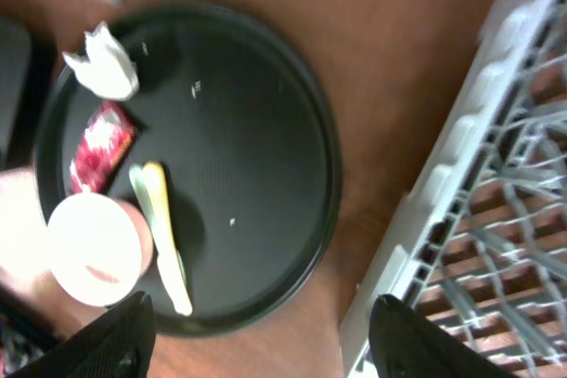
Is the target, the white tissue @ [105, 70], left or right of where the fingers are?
Left.
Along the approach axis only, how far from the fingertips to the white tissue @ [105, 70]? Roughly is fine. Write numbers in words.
Thirty-one centimetres.
